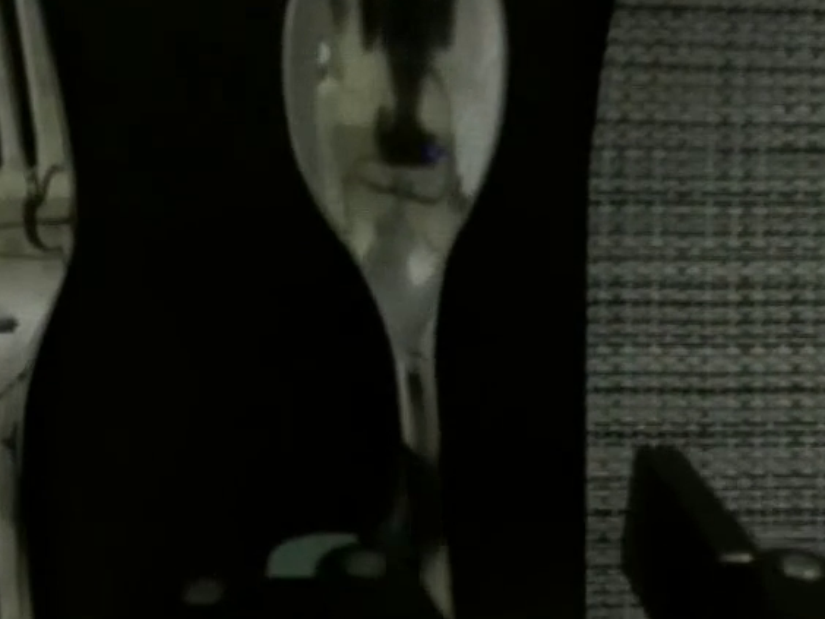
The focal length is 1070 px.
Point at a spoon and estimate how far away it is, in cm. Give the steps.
Location: (397, 8)
Edge pixels: (298, 164), (484, 178)
Apparent size = √((484 − 298)² + (178 − 164)²) = 187 px
True size ≈ 2.8 cm
Depth = focal length × true size / apparent size = 1070 × 2.8 / 187 = 16.0 cm
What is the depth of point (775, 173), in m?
0.172
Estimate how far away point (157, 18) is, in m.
0.165
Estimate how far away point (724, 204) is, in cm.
17.2
